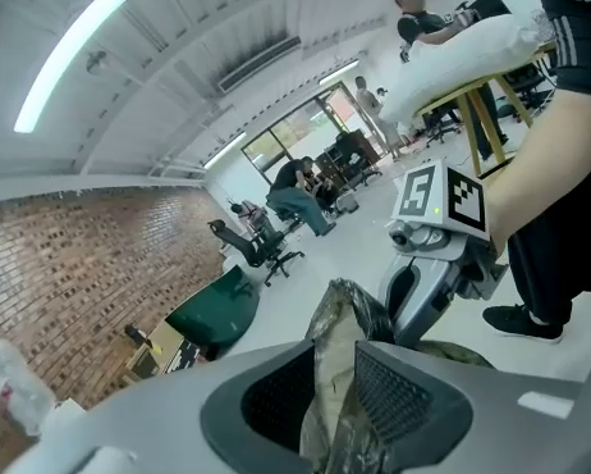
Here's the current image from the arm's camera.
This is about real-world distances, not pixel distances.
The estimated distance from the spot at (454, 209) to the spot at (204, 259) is 11.4 ft.
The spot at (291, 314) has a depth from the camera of 5.2 ft.
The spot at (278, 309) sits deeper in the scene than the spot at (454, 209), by 5.6 ft.
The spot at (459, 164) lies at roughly 5.1 ft from the camera.
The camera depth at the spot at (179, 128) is 9.7 ft.
